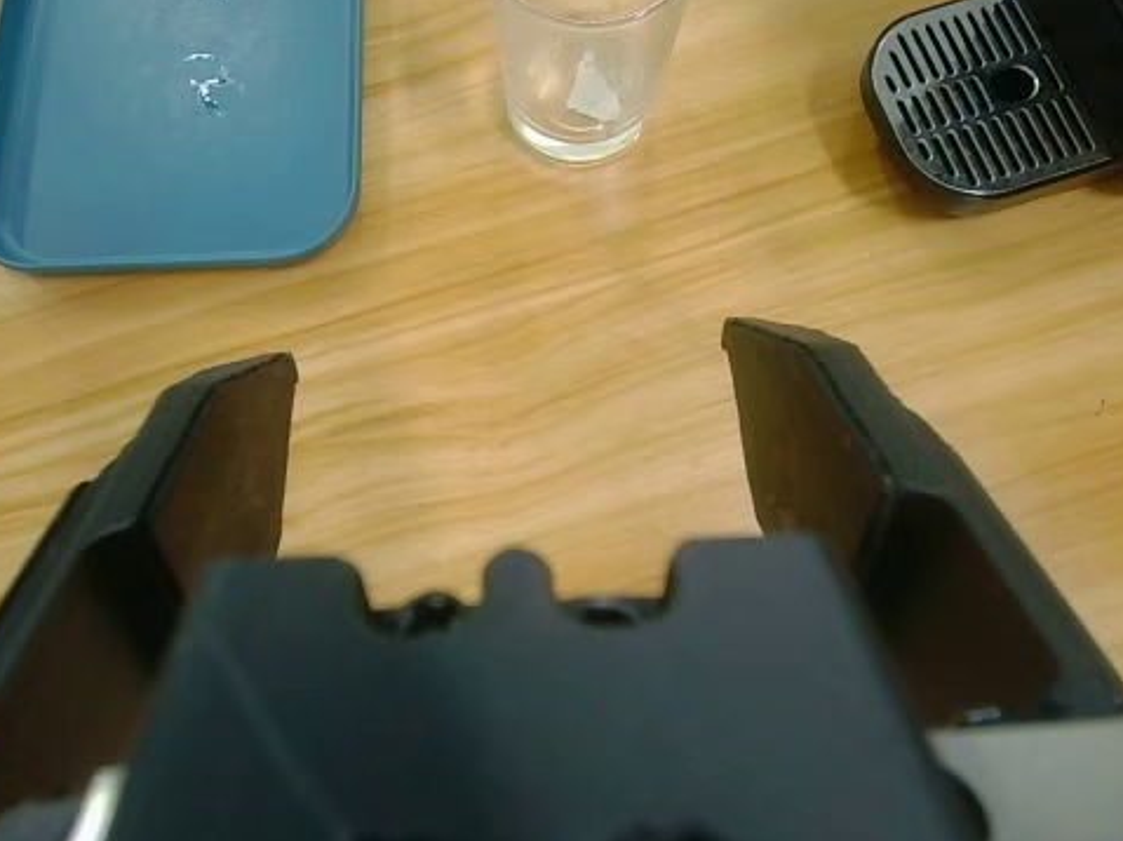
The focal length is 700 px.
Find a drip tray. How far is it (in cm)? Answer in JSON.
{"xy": [976, 95], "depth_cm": 26.9}
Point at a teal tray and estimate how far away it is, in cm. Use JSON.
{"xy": [179, 34], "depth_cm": 32.0}
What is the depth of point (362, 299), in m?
0.291
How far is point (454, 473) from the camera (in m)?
0.275
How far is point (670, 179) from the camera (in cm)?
29.6
